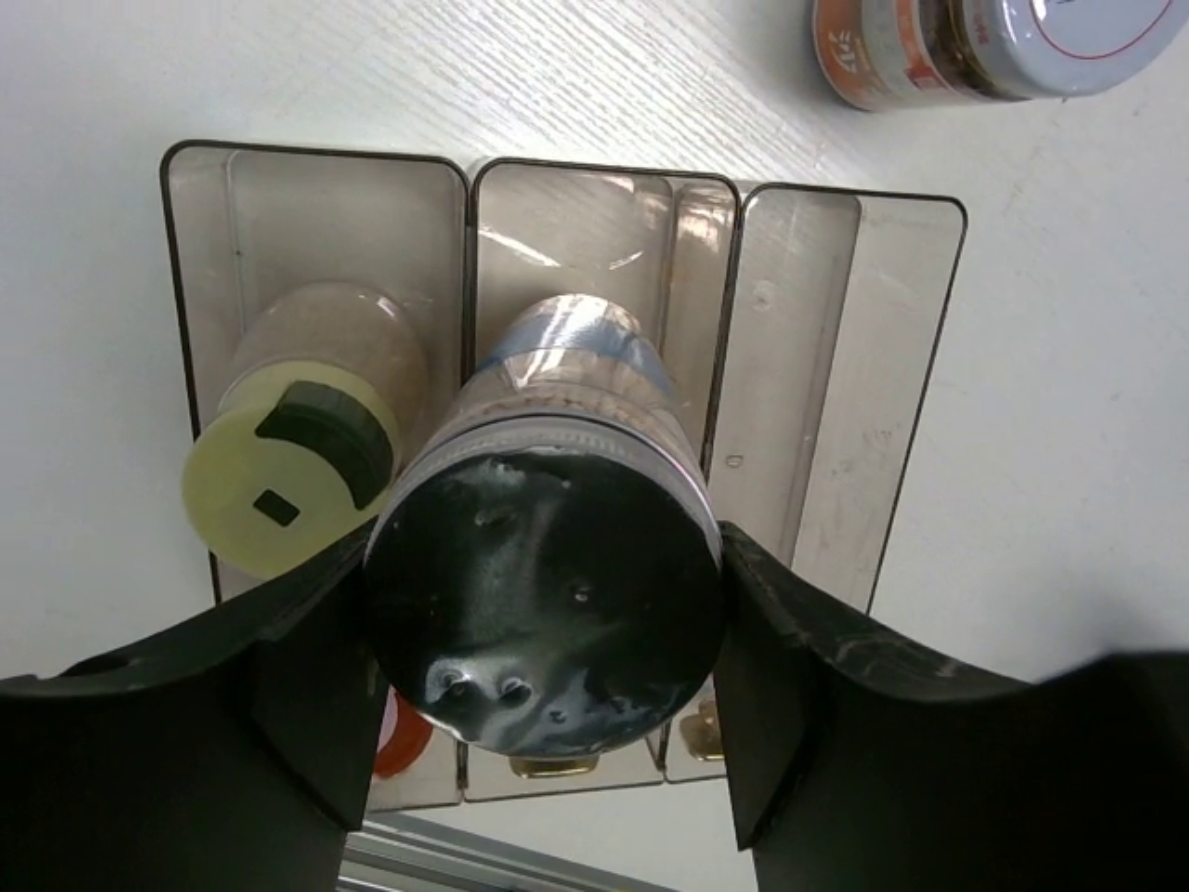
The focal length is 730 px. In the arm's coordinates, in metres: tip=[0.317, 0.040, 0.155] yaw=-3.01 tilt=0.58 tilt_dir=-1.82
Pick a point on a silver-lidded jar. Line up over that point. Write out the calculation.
Silver-lidded jar: at (547, 612)
Where the gripper would land: (554, 535)
Gap right in the picture ~ -0.009 m
Gap up in the picture ~ 0.009 m (measured in the arm's xy plane; from this camera angle, the point appears below the landing spot)
Picture right, in the arm's axes = (cos(yaw), sin(yaw)) = (cos(-3.01), sin(-3.01)) = (-0.991, -0.131)
Picture up, in the arm's axes = (-sin(yaw), cos(yaw)) = (0.131, -0.991)
Move = gap right * picture right + gap up * picture up = -0.009 * (-0.991, -0.131) + 0.009 * (0.131, -0.991) = (0.010, -0.008) m
Goal = tip + move = (0.317, 0.040) + (0.010, -0.008) = (0.327, 0.032) m
Length of the move = sqrt(0.010**2 + (-0.008)**2) = 0.013 m
Lined up before the move (within 0.02 m)? 0.013 < 0.02, so yes
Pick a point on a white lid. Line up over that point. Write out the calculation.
White lid: at (1043, 47)
Where the gripper would land: (554, 535)
Gap right in the picture ~ 0.134 m
Gap up in the picture ~ 0.099 m
Picture right, in the arm's axes = (cos(yaw), sin(yaw)) = (cos(-3.01), sin(-3.01)) = (-0.991, -0.131)
Picture up, in the arm's axes = (-sin(yaw), cos(yaw)) = (0.131, -0.991)
Move = gap right * picture right + gap up * picture up = 0.134 * (-0.991, -0.131) + 0.099 * (0.131, -0.991) = (-0.120, -0.116) m
Goal = tip + move = (0.317, 0.040) + (-0.120, -0.116) = (0.197, -0.076) m
Length of the move = sqrt((-0.120)**2 + (-0.116)**2) = 0.167 m
Lined up before the move (within 0.02 m)? 0.167 >= 0.02, so no
